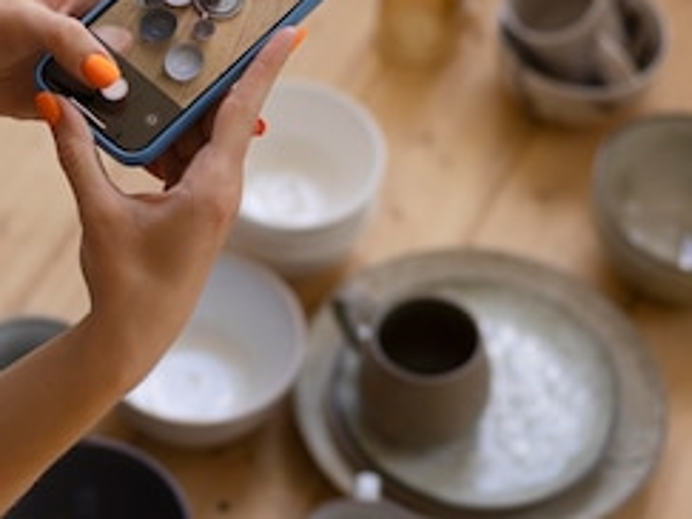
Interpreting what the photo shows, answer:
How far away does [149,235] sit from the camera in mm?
960

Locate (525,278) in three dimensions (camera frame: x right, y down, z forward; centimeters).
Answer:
(14, 1, 156)

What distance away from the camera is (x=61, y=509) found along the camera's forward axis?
1.42 meters

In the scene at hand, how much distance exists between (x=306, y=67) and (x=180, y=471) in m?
0.41

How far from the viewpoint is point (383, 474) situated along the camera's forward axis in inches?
56.7

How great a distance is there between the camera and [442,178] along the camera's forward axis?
164 cm

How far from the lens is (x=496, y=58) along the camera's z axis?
171cm

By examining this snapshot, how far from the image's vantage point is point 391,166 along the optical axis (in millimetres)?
1643

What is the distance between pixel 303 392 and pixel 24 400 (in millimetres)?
533

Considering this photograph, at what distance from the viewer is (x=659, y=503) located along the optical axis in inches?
58.1

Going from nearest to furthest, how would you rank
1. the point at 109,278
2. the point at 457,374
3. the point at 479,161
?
the point at 109,278 → the point at 457,374 → the point at 479,161

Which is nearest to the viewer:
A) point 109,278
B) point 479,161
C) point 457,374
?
point 109,278

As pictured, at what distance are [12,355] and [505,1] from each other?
53 cm

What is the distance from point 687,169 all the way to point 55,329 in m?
0.54

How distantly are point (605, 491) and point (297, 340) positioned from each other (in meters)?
0.25

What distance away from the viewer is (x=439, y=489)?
1.44 m

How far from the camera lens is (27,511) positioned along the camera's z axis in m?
1.41

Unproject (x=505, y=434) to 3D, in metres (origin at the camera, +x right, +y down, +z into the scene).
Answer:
(0.12, 0.13, 1.48)

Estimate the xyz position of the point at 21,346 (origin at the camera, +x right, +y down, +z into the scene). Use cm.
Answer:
(-24, 6, 145)

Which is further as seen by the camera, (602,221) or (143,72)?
(602,221)

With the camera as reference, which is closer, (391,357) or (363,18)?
(391,357)

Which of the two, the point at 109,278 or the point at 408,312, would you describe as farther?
the point at 408,312
